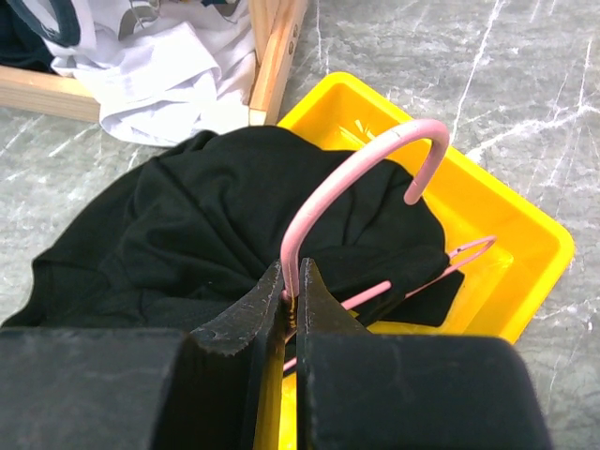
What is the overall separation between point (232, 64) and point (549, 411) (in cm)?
42.7

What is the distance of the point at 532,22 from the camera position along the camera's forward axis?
41.9 centimetres

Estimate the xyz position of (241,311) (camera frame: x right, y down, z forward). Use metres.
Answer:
(-0.016, 0.022, 0.091)

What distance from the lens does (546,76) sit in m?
0.398

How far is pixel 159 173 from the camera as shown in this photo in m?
0.281

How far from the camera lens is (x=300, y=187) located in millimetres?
296

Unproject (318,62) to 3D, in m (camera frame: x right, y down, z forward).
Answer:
(0.012, -0.175, 0.400)

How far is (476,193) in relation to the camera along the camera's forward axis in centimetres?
31.1

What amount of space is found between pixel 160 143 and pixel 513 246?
332 millimetres

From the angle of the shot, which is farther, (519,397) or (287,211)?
(287,211)

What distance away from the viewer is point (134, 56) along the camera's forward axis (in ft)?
0.966

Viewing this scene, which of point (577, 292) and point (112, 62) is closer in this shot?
point (112, 62)

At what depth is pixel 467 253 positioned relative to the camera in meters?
0.336

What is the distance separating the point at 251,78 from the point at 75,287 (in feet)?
0.833

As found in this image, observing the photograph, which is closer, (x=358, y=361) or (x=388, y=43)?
(x=358, y=361)

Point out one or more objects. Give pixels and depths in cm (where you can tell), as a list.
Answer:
- pink hanger (361, 164)
- yellow tray (525, 253): 31.9 cm
- white jersey (160, 75): 30.5 cm

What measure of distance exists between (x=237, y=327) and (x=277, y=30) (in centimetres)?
33.6

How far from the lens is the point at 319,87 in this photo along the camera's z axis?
31.9 cm
